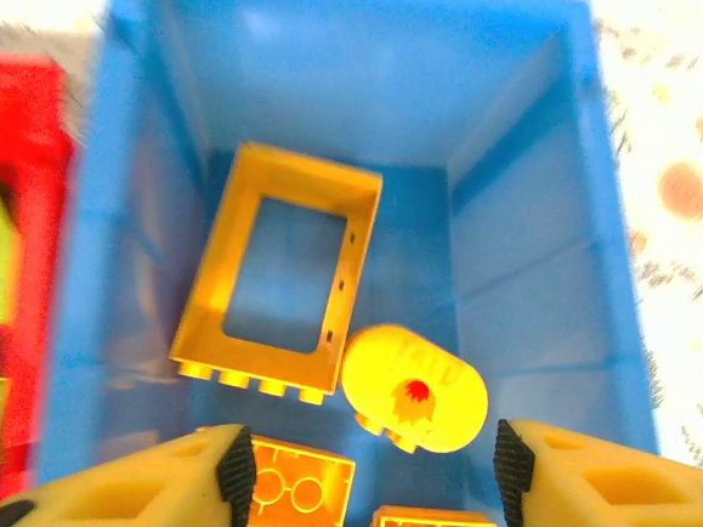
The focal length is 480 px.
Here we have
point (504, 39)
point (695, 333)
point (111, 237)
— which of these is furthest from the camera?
point (695, 333)

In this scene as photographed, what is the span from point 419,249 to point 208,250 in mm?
104

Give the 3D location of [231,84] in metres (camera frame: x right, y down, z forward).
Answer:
(-0.048, -0.071, 0.190)

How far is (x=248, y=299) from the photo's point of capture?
222 mm

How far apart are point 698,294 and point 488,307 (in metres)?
0.16

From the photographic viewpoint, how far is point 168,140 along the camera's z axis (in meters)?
0.16

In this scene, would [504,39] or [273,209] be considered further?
[273,209]

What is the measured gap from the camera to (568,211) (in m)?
0.15

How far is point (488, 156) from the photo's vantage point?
20.9 centimetres

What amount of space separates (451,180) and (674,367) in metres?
0.16

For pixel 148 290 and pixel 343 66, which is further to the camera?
pixel 343 66

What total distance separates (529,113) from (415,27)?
53 millimetres

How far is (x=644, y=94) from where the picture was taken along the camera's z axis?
0.988 feet

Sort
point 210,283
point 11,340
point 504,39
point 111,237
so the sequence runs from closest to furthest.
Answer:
point 111,237
point 11,340
point 504,39
point 210,283

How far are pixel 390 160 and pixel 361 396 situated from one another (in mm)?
122

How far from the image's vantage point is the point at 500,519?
186 millimetres

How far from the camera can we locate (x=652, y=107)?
299 mm

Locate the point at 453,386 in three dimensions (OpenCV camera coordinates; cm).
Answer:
(4.2, 5.1, 19.3)

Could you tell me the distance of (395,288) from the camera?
0.24 meters

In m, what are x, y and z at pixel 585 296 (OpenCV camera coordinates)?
(0.073, 0.010, 0.144)

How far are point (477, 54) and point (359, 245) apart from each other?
0.314ft

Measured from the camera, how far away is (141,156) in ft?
0.43

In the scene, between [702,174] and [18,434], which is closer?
[18,434]
